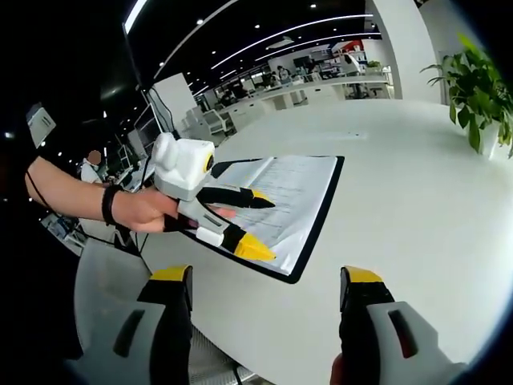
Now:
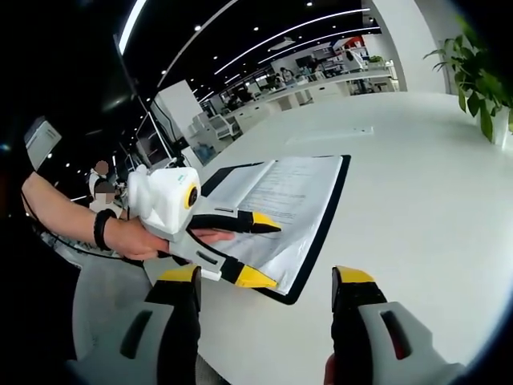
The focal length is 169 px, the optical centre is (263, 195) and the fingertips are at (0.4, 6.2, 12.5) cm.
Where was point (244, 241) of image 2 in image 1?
[247, 225]
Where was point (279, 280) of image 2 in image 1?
[281, 262]
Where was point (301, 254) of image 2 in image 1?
[301, 242]
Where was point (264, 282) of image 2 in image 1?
[266, 253]
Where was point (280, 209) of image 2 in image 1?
[280, 200]
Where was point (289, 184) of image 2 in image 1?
[288, 179]
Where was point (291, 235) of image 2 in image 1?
[291, 223]
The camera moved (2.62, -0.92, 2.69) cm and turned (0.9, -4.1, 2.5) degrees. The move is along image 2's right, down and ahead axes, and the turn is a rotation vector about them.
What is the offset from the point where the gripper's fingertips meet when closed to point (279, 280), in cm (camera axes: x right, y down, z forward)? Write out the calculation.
Match in image 1: (281, 262)
Lens distortion: small
Corrected for the turn = (281, 262) rotated by (-0.9, 4.1, -2.5) degrees = (297, 265)
Disparity in x = 297 - 279 = 18 px
Pixels from centre = 297 - 263 = 34 px
Depth = (focal length × move right - pixels from centre × move ahead) / disparity = (169 × 2.62 - 34 × 2.69) / 18 = (442.78 - 91.46) / 18 = 351.32 / 18 = 19.5 cm
Right of the camera ≈ 2.1 cm
Down from the camera ≈ 10.6 cm
Offset = (right, down, depth) - fingertips = (2.1, 10.6, 19.5) - (0.4, 6.2, 12.5) = (1.7, 4.4, 7.0) cm
Would closing now pinch that exact spot? no
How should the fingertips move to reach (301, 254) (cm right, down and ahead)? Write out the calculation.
Match in image 1: (301, 242)
Lens distortion: small
Corrected for the turn = (301, 242) rotated by (-0.9, 4.1, -2.5) degrees = (316, 244)
Disparity in x = 316 - 301 = 15 px
Pixels from centre = 316 - 263 = 53 px
Depth = (focal length × move right - pixels from centre × move ahead) / disparity = (169 × 2.62 - 53 × 2.69) / 15 = (442.78 - 142.57) / 15 = 300.21 / 15 = 20.0 cm
Right of the camera ≈ 4.9 cm
Down from the camera ≈ 7.4 cm
Offset = (right, down, depth) - fingertips = (4.9, 7.4, 20.0) - (0.4, 6.2, 12.5) = (4.5, 1.2, 7.5) cm
Would closing now pinch that exact spot? no
